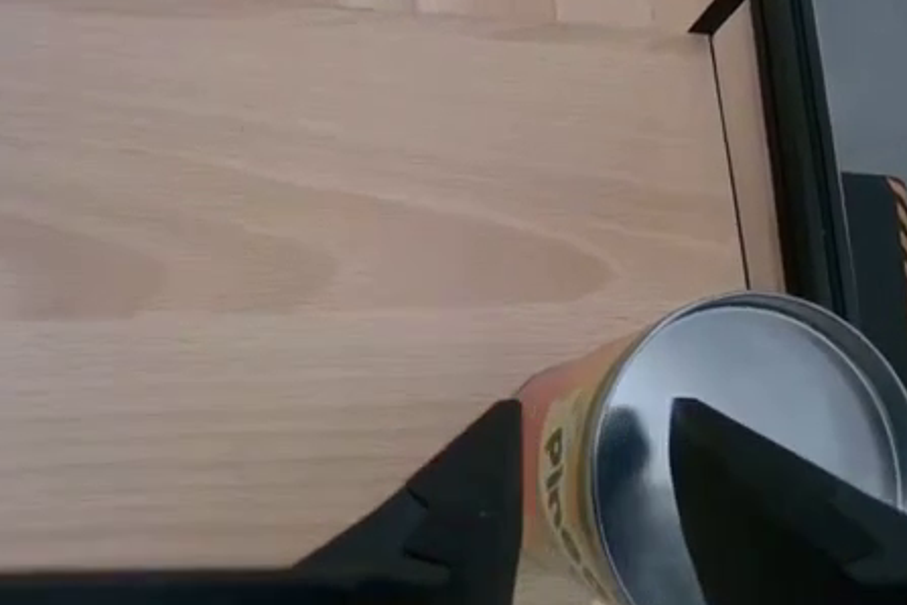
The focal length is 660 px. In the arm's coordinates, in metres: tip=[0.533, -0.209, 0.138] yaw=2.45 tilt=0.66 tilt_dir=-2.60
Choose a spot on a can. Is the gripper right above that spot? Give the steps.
Can: at (753, 352)
Where the gripper would land: (593, 440)
Gap right in the image: about 0.034 m
Gap up in the image: about 0.017 m
Image right, in the arm's axes = (cos(yaw), sin(yaw)) = (cos(2.45), sin(2.45)) = (-0.770, 0.638)
Image up, in the arm's axes = (-sin(yaw), cos(yaw)) = (-0.638, -0.770)
Move = gap right * image right + gap up * image up = 0.034 * (-0.770, 0.638) + 0.017 * (-0.638, -0.770) = (-0.037, 0.009) m
Goal = tip + move = (0.533, -0.209) + (-0.037, 0.009) = (0.496, -0.200) m
Distance to move = sqrt((-0.037)^2 + 0.009^2) = 0.038 m
Lined up (within 0.02 m)? 0.038 >= 0.02, so no
